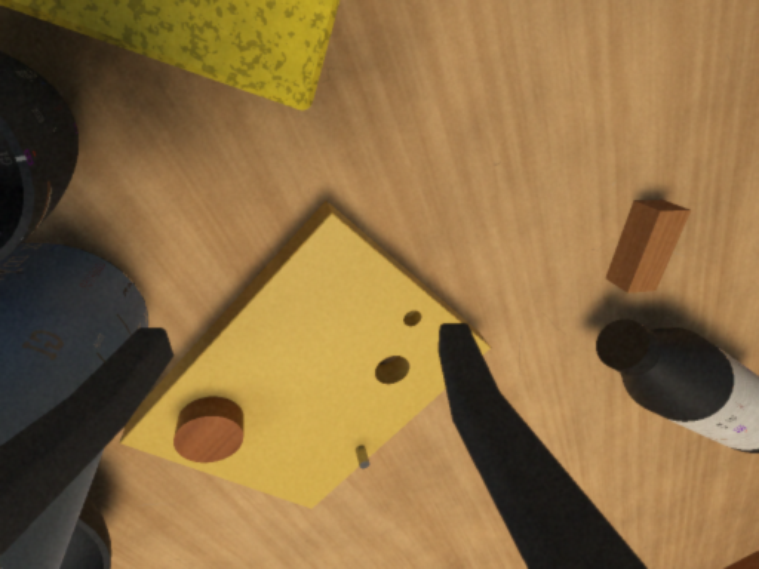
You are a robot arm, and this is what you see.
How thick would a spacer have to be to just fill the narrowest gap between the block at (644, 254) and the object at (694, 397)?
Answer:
Approximately 1.6 centimetres
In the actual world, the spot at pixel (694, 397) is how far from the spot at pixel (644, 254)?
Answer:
Approximately 9.2 centimetres
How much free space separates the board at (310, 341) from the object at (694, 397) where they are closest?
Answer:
Approximately 7.0 centimetres
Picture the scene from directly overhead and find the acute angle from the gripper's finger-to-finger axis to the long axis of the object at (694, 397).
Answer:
Approximately 34°
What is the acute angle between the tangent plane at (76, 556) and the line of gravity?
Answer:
Approximately 44°
